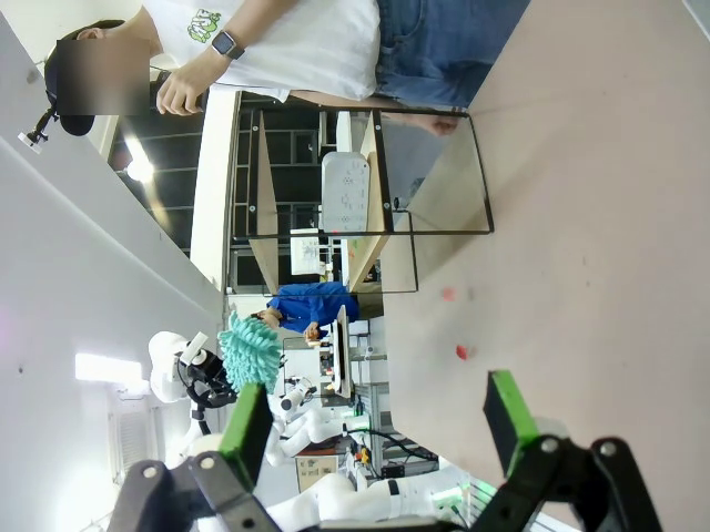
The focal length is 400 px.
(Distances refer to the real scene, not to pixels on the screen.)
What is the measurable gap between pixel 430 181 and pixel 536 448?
0.75 meters

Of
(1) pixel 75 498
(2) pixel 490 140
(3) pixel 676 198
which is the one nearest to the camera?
(3) pixel 676 198

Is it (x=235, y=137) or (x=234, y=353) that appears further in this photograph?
(x=235, y=137)

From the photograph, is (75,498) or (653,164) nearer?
(653,164)

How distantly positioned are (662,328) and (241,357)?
56.6cm

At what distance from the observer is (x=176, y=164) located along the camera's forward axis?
5408 millimetres

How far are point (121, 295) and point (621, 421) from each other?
10.523ft

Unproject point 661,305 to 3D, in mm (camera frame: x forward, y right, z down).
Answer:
(247, 239, 24)

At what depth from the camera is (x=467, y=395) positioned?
2.110 feet

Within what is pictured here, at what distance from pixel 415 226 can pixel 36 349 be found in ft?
6.74

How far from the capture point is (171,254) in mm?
3793

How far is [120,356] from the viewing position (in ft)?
8.66

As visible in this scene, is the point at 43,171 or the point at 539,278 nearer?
the point at 539,278

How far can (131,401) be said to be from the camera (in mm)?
2697

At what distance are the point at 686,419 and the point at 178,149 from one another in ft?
20.88

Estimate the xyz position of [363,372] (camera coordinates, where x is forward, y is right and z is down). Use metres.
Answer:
(3.063, 0.056, 0.771)

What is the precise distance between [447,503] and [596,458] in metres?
1.02

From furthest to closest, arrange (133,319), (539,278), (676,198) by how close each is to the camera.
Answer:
(133,319), (539,278), (676,198)

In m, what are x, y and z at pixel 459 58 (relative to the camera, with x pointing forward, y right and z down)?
(0.666, 0.197, -0.411)

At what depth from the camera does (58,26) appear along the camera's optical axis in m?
1.92

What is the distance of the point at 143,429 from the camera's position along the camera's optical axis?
283.8 cm

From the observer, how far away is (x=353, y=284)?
82.0 centimetres

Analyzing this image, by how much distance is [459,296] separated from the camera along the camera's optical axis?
677mm
